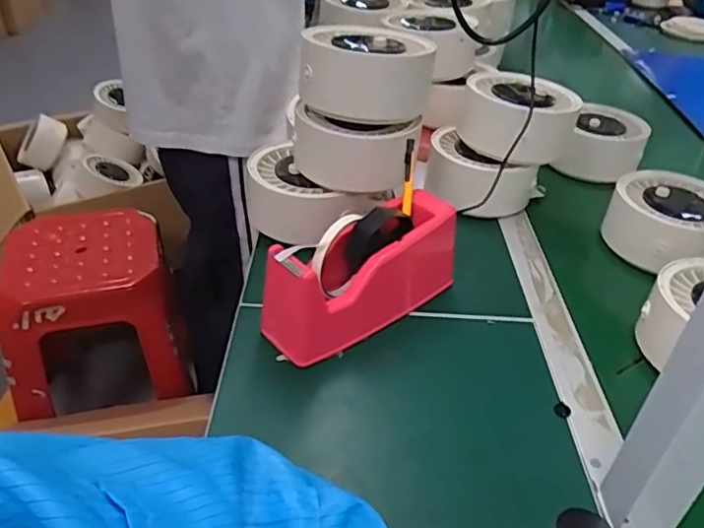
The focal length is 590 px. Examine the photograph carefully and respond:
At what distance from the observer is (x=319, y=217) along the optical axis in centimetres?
65.6

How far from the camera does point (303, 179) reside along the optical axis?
0.65 m

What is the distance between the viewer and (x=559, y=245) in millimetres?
744

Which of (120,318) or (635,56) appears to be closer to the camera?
(120,318)

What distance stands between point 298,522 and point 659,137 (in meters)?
2.10

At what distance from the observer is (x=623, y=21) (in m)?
1.66

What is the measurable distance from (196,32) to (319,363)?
43.0cm

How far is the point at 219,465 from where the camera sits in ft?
0.96

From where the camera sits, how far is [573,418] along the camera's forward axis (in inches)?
19.63

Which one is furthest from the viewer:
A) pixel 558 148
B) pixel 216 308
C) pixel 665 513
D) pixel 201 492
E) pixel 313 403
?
pixel 216 308

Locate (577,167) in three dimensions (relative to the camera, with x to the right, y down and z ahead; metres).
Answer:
(0.327, -0.139, 0.858)

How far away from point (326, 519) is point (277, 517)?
0.084 ft

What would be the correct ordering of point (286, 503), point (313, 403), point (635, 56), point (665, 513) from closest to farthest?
point (286, 503)
point (665, 513)
point (313, 403)
point (635, 56)

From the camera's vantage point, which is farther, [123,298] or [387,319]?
[123,298]

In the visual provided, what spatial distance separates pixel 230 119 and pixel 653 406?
62.1cm

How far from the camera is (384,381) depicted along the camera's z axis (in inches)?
20.59

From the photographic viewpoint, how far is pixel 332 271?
56.8cm

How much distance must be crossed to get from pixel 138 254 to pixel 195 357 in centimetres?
35.8

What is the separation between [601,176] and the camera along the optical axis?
873mm

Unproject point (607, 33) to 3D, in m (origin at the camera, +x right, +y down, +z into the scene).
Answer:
(0.737, -0.665, 1.712)

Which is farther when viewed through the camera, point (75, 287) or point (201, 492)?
point (75, 287)

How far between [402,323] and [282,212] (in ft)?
0.62

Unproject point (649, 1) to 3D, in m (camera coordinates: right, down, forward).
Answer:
(0.940, -0.829, 1.870)
